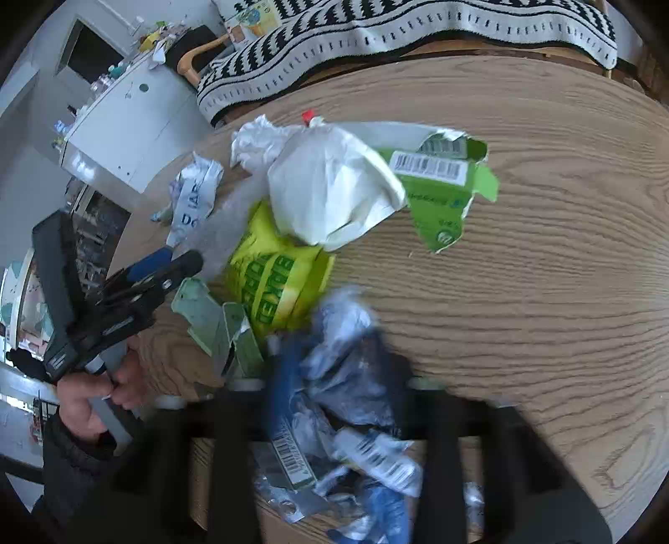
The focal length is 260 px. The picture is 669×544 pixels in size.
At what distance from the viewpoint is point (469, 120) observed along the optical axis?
0.522 feet

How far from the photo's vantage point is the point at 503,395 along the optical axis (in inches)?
3.75

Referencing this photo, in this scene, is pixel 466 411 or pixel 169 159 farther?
pixel 169 159

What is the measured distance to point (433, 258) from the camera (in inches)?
5.43

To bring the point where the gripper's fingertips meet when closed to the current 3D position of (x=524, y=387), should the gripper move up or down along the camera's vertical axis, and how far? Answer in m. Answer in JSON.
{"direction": "down", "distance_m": 0.019}

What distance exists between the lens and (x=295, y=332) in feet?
0.382

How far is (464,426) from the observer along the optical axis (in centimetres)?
6.3

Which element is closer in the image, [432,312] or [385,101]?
[432,312]

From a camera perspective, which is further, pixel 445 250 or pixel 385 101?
pixel 385 101

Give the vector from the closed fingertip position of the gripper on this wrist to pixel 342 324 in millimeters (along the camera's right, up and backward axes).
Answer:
(2, 15, 22)

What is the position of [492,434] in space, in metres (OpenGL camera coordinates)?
(0.046, -0.047, -0.054)

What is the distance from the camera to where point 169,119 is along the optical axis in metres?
1.064

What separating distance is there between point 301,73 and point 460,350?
90.3 centimetres

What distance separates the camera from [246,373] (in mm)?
112

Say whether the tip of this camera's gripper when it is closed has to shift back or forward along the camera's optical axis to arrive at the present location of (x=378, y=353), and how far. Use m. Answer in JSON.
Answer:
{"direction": "back", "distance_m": 0.030}

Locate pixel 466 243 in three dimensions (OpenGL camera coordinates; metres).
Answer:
(0.074, 0.017, -0.132)

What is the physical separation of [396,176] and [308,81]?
32.84 inches

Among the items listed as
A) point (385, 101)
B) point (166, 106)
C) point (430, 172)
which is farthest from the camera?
point (166, 106)

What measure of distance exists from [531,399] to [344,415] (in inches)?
3.67

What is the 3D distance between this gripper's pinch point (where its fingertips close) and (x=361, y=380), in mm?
29

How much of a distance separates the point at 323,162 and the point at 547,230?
13.3 cm

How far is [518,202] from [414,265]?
0.080 metres

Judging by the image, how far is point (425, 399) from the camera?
2.78 inches

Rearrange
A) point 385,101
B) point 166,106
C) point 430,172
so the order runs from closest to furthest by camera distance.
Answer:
point 430,172
point 385,101
point 166,106

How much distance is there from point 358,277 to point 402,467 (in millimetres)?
108

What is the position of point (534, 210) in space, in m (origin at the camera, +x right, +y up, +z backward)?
(0.121, 0.038, -0.117)

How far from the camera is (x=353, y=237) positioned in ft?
0.462
